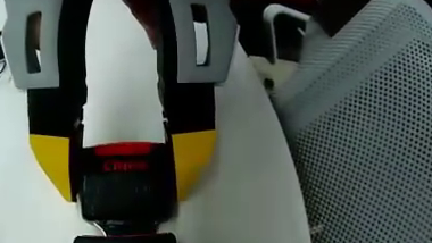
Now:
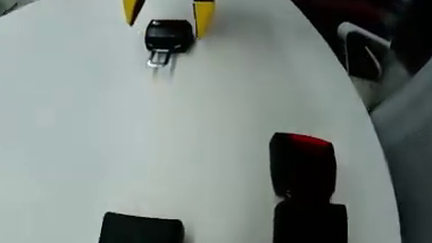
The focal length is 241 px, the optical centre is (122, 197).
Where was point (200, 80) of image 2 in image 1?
hidden
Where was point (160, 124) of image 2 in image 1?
out of view
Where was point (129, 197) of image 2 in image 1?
out of view
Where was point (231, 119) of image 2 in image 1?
hidden
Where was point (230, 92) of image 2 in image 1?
hidden
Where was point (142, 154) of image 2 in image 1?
out of view
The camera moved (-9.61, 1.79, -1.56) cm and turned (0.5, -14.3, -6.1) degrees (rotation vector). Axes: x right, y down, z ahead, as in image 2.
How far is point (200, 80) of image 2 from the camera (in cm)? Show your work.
Same point in image 1: hidden, so can't triangulate
Estimated depth ≈ 20.8 cm
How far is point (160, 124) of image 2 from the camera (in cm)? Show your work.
Same point in image 1: out of view, so can't triangulate
Estimated depth ≈ 20.1 cm
